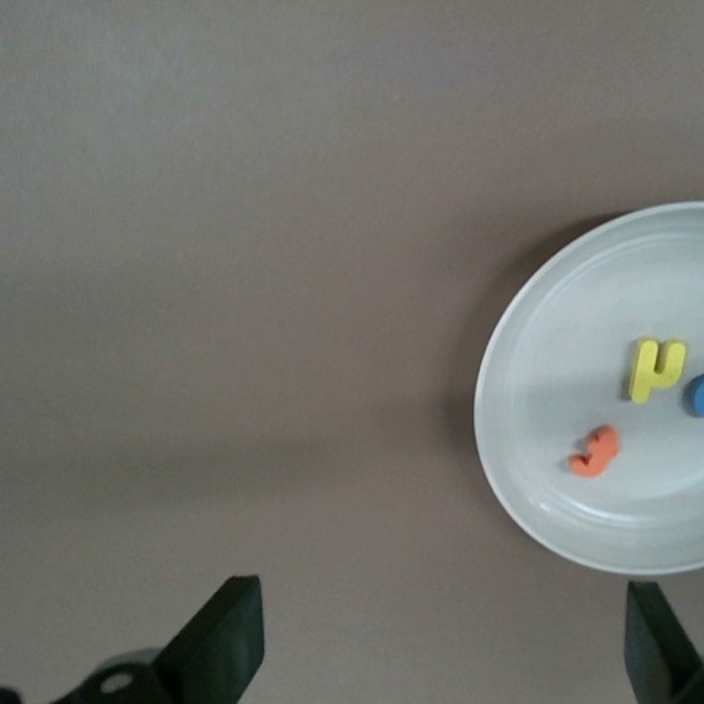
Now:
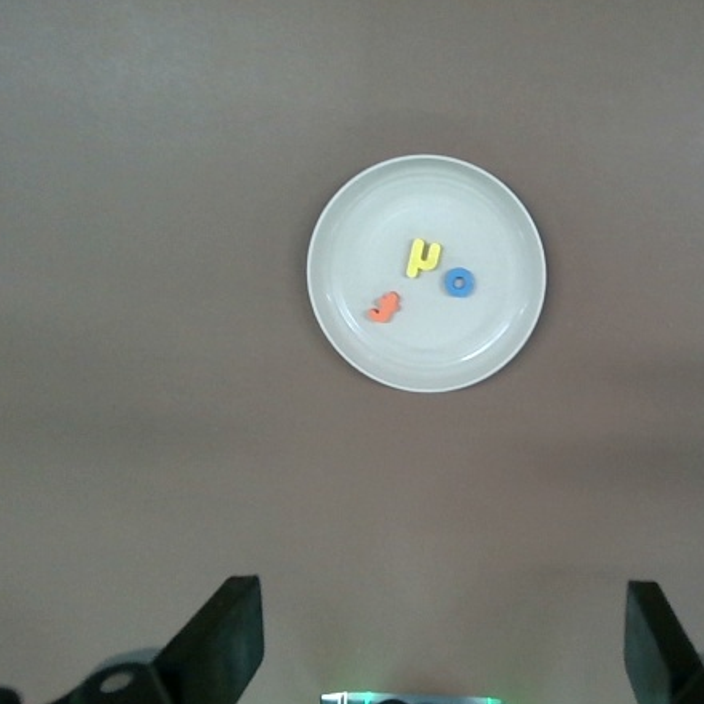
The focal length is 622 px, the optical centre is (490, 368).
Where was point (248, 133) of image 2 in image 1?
[344, 199]
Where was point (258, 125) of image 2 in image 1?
[359, 182]
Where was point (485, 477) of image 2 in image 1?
out of view
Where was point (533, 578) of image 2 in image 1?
out of view
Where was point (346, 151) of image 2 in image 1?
[517, 206]
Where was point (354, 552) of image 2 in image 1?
out of view
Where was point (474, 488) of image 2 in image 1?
out of view
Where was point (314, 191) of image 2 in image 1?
[465, 281]
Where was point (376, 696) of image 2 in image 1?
out of view
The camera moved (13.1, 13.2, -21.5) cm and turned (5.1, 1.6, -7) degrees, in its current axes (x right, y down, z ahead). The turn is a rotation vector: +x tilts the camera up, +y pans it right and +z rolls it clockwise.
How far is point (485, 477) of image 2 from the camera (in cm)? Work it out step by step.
In image 1: out of view, so can't triangulate
Estimated depth ≈ 59.5 cm
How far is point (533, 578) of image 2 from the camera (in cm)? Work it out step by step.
In image 1: out of view, so can't triangulate
Estimated depth ≈ 62.7 cm
